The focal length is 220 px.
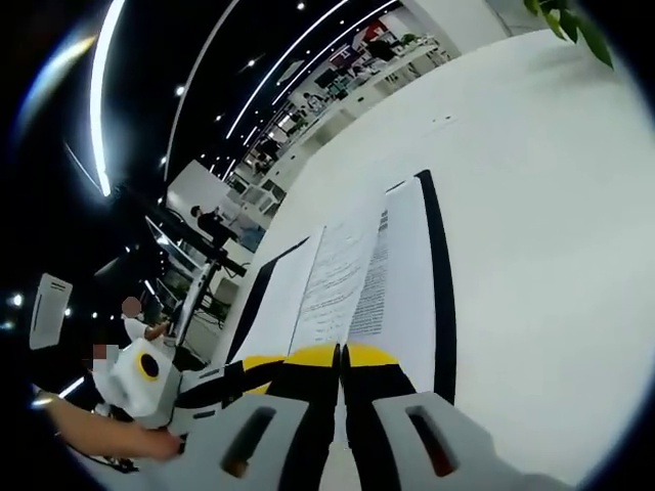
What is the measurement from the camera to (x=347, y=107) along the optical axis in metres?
1.94

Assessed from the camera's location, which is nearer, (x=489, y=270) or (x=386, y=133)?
(x=489, y=270)

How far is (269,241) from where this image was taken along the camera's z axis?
67.4 centimetres

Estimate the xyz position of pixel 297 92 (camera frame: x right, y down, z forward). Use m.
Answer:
(-1.076, -4.367, 4.774)

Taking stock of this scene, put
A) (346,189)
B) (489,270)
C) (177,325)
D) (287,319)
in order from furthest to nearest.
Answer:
(177,325) → (346,189) → (287,319) → (489,270)

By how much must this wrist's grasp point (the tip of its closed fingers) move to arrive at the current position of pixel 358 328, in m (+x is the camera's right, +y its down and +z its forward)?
(0.017, 0.013, 0.069)

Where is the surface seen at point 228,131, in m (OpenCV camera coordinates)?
(-2.771, -3.056, 4.472)

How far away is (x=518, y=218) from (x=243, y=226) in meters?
4.38

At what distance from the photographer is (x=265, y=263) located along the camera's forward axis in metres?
0.57

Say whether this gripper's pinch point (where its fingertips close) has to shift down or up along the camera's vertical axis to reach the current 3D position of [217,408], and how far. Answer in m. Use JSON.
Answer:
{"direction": "down", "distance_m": 0.072}

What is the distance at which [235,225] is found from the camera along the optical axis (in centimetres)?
396.5

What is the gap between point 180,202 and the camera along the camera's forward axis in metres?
3.56

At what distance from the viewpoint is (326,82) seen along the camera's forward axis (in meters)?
4.26

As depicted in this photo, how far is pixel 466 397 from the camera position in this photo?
0.10 m

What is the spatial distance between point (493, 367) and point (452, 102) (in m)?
0.46

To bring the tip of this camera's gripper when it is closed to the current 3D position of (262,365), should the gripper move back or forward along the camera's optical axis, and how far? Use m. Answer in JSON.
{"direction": "forward", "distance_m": 0.047}

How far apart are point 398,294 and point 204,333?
184.4 centimetres

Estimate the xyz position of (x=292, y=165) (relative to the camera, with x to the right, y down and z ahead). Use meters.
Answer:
(-0.553, -1.067, 2.542)

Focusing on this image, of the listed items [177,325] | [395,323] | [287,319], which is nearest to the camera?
[395,323]

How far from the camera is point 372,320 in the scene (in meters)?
0.19

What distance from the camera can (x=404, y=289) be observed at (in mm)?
183

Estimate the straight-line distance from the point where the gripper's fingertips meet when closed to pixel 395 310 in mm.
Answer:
70

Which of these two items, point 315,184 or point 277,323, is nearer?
point 277,323

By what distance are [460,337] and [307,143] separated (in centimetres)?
284.7

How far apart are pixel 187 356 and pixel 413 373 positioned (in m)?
2.41

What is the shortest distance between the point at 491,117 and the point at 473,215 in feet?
0.65

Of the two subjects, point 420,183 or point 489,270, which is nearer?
point 489,270
